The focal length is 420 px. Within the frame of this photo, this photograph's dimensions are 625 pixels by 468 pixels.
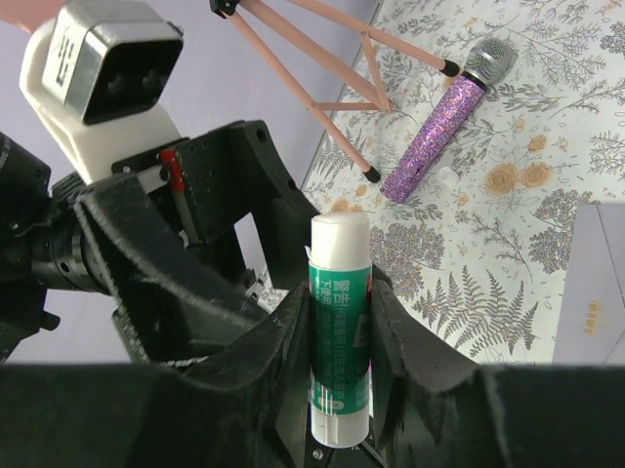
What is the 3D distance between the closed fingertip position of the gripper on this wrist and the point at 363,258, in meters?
0.029

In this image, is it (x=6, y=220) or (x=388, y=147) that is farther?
(x=388, y=147)

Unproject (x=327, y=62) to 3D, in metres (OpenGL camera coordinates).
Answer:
(0.022, 0.232, -0.572)

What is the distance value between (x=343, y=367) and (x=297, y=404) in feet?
0.101

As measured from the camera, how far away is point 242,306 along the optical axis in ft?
0.548

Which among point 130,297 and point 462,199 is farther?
point 462,199

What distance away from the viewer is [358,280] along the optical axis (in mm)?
123

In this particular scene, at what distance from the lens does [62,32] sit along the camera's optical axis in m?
0.154

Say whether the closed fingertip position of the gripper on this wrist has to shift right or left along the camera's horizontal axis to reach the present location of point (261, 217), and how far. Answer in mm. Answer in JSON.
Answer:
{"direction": "left", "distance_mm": 38}

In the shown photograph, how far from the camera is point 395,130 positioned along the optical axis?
0.648 meters

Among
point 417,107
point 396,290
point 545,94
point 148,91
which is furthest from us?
point 417,107

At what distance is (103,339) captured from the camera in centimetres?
77.0

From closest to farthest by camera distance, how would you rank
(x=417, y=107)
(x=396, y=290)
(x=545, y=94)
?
(x=545, y=94)
(x=396, y=290)
(x=417, y=107)

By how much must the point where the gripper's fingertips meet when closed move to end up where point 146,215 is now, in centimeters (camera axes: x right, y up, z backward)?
(-7.2, 2.7, -1.5)

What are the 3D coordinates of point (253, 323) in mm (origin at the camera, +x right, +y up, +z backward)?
(-22, -34, -164)

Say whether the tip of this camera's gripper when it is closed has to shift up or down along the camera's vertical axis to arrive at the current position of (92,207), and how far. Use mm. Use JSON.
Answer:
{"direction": "up", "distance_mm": 29}

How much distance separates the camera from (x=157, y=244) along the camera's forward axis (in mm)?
162

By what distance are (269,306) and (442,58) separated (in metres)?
0.489

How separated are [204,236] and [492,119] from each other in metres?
0.438

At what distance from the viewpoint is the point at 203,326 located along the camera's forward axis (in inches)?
6.76

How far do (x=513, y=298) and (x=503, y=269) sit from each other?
0.114 feet

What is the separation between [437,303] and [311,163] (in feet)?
1.341

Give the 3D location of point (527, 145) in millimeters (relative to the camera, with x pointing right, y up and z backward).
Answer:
(248, 102, -468)

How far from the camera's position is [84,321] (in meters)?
0.745

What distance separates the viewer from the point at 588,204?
400mm

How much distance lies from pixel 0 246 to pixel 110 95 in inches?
4.19
